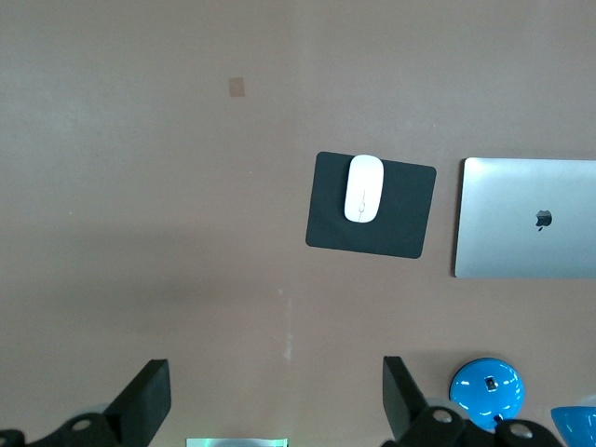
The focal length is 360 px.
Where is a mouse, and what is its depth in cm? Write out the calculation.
Location: (365, 176)
Edge pixels: (359, 223), (368, 155)
Apparent size = sqrt((368 - 359)^2 + (223 - 155)^2) = 69 px
True size ≈ 11.4 cm
Depth = focal length * true size / apparent size = 360 * 11.4 / 69 = 59.5 cm
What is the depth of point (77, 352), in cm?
64.4
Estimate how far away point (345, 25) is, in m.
0.569
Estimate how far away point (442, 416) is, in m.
0.102
